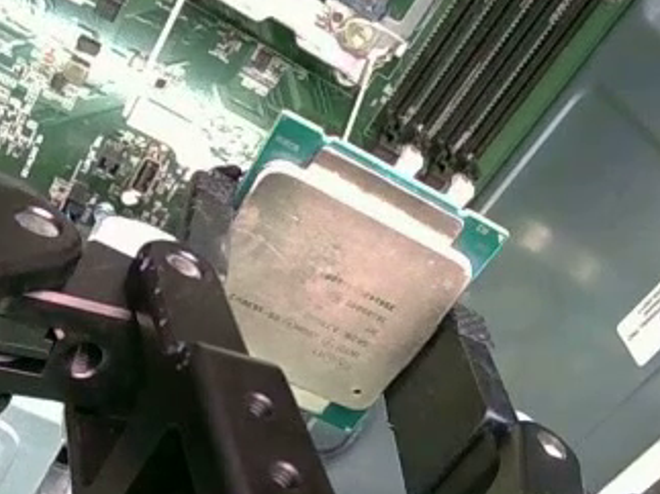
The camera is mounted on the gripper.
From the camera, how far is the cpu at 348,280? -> The z-distance from the camera to the cpu at 348,280 is 14.8 centimeters.
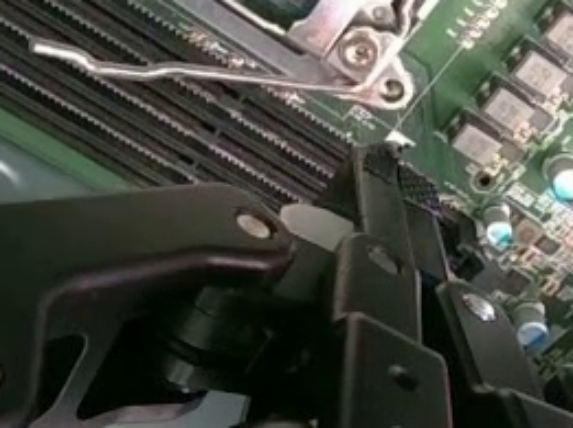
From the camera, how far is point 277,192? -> The z-distance from the camera to point 277,192 is 20.9 centimeters.
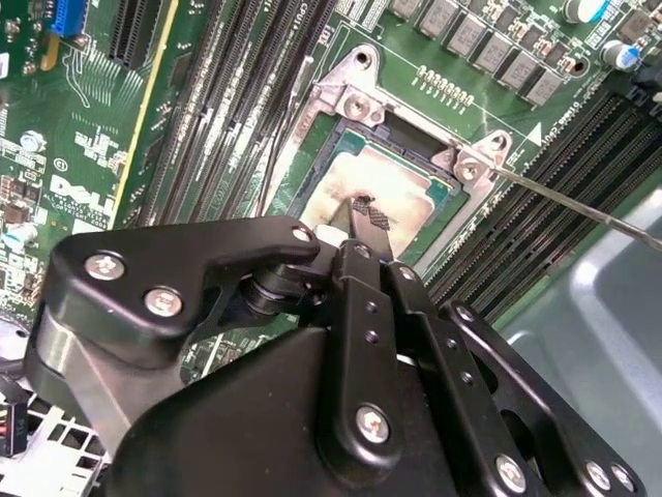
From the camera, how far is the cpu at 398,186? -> The z-distance from the camera to the cpu at 398,186 is 14.8 centimeters.
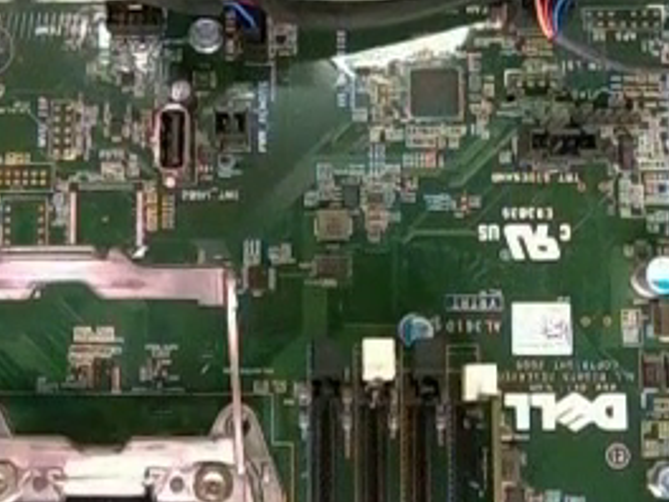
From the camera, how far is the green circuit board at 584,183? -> The z-distance from the camera to the green circuit board at 584,183 is 22.8 centimeters.
